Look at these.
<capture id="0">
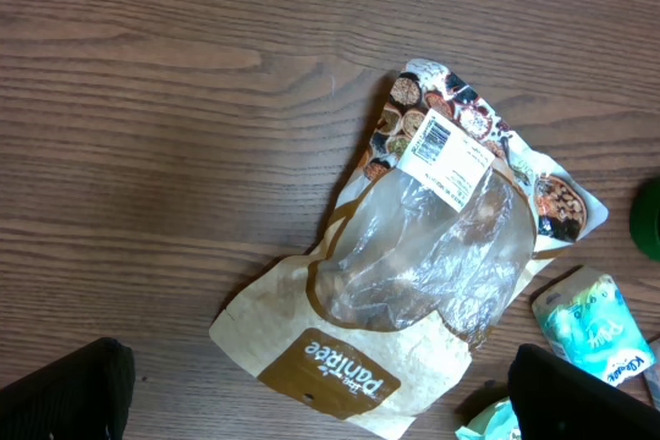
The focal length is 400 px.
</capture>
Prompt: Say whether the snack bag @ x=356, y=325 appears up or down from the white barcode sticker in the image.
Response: down

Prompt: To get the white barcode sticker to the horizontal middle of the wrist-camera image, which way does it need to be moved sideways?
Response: left

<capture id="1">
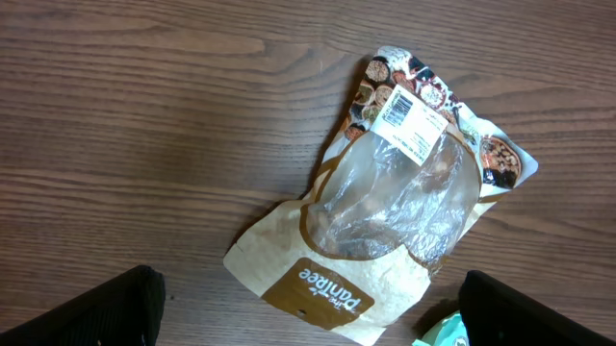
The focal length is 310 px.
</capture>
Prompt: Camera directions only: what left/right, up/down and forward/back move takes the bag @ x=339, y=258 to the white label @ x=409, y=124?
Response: 4.8 cm right; 9.4 cm up; 0.5 cm back

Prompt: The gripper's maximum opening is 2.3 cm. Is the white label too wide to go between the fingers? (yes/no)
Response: yes

